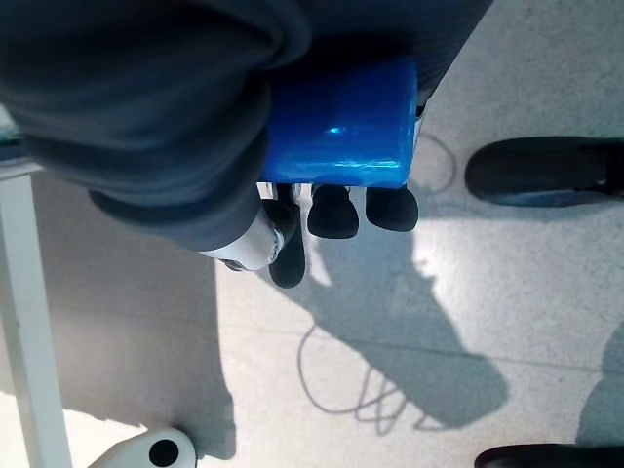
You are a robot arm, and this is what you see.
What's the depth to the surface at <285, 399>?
45.5 centimeters.

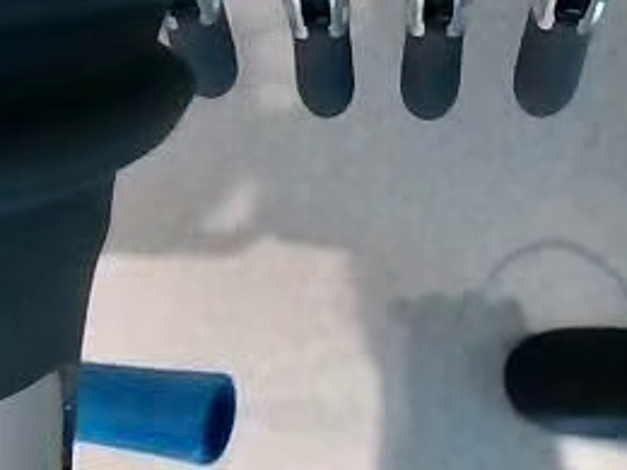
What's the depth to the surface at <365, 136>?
51.9 centimeters.

